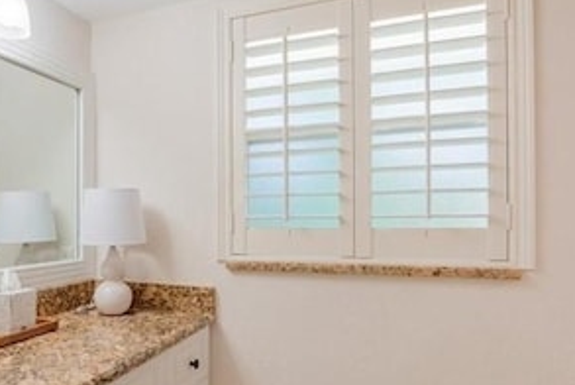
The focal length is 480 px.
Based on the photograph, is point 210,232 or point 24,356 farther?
point 210,232

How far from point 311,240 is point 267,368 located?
1.62 ft

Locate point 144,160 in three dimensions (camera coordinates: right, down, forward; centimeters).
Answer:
(-59, -13, 187)

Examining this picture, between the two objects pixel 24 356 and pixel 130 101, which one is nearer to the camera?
pixel 24 356

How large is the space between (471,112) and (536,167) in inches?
9.6

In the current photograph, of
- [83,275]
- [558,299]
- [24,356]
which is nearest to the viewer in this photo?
[24,356]

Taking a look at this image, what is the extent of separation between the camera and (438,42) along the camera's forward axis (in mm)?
1630

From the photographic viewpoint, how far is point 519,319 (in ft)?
5.08

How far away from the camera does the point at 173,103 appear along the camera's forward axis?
1.86 metres

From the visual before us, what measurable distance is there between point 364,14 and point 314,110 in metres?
0.34

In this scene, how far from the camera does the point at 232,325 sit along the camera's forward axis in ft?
5.69

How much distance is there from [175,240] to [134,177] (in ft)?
1.03

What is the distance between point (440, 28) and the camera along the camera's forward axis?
5.36 feet

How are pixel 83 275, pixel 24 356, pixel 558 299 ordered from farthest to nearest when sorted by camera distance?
pixel 83 275, pixel 558 299, pixel 24 356

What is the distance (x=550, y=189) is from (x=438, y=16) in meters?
0.62

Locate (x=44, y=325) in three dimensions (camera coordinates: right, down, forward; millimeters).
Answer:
(-780, 422, 1373)

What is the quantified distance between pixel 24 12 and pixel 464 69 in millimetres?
1348

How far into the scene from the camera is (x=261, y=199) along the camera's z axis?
1730 millimetres

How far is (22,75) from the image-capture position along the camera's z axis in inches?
63.3

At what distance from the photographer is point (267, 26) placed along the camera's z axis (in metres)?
1.78

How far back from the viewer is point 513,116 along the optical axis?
157cm

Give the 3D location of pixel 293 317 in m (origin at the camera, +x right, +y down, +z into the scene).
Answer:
(0.00, 0.45, 1.69)
